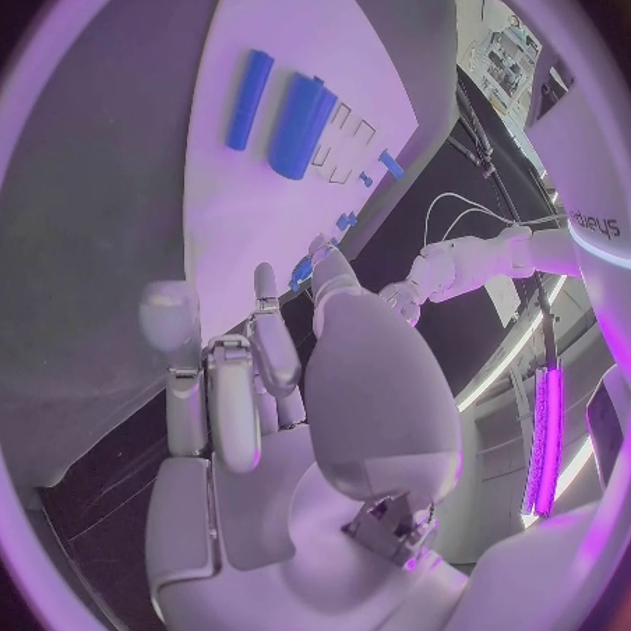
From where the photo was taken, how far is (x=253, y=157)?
122mm

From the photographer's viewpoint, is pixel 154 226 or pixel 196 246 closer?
pixel 154 226

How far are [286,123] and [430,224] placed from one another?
2.774 ft

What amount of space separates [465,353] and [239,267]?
4.181ft

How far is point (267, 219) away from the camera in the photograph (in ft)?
0.64

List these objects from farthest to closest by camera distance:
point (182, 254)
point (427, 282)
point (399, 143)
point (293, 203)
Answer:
point (427, 282)
point (399, 143)
point (293, 203)
point (182, 254)

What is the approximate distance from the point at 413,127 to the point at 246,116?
35.4 centimetres

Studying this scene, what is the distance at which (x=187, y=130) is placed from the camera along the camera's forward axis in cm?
7.5

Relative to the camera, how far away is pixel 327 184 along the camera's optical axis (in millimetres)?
230

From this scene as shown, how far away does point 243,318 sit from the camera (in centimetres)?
35.5

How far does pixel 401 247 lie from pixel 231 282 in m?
0.82

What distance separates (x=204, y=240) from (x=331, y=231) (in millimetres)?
277

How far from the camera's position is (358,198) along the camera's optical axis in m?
0.35

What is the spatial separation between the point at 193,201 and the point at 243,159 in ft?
0.15

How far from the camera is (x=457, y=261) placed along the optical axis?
0.37m

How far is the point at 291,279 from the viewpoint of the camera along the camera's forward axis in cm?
40.0

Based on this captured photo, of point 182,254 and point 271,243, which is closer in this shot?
point 182,254

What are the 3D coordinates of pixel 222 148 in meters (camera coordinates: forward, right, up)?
(0.098, -0.061, 0.090)

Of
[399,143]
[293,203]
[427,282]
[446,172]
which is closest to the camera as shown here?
[293,203]

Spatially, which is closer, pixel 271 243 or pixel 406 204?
pixel 271 243

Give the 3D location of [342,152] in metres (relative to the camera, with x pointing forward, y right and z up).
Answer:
(0.170, 0.030, 0.137)

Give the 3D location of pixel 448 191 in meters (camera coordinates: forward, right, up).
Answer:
(0.617, 0.566, 0.417)

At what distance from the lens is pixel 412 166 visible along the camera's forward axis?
45.5 cm
